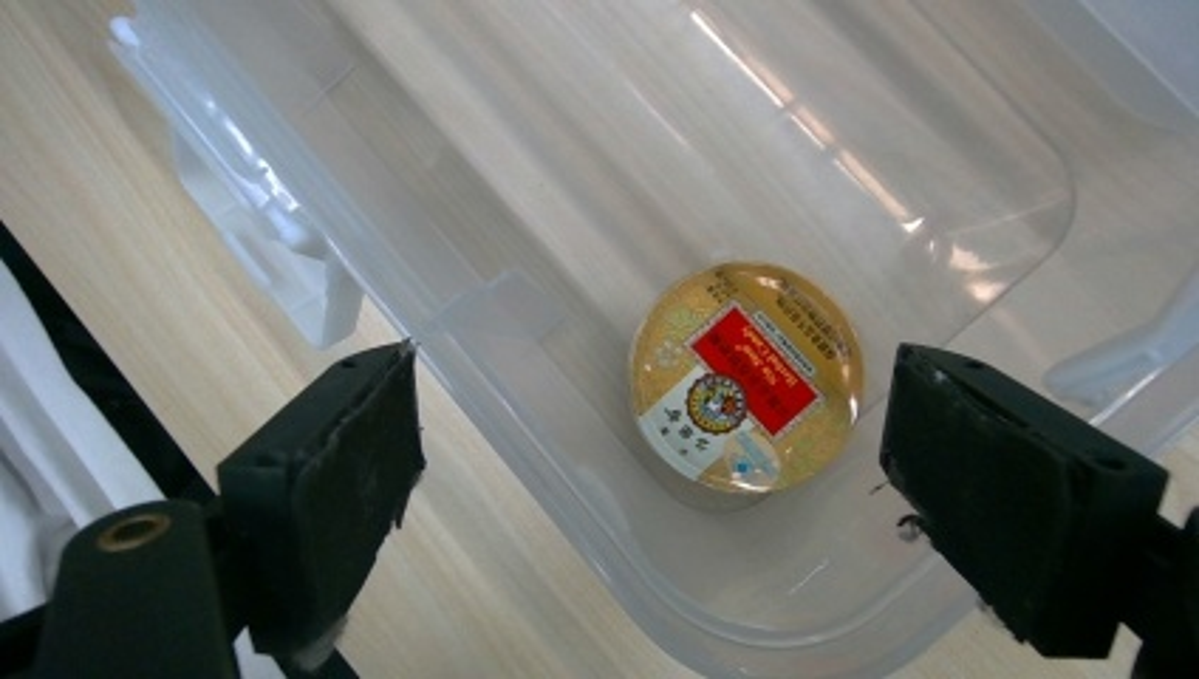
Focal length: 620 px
<question>Tell me if the round gold candy tin is wider than 0.05 m. Return a boolean.</question>
<answer>true</answer>
<question>What distance separates the round gold candy tin from the camera in m? Answer in a sentence.</question>
<answer>Relative to the camera, the round gold candy tin sits at a depth of 0.179 m.</answer>
